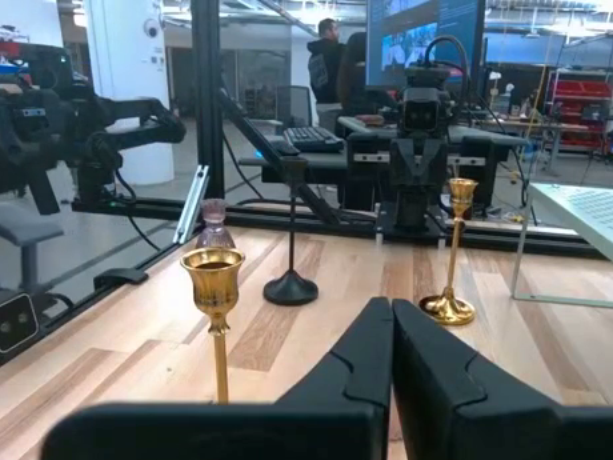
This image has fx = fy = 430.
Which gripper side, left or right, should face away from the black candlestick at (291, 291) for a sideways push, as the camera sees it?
right
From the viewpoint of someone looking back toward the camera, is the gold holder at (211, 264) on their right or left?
right
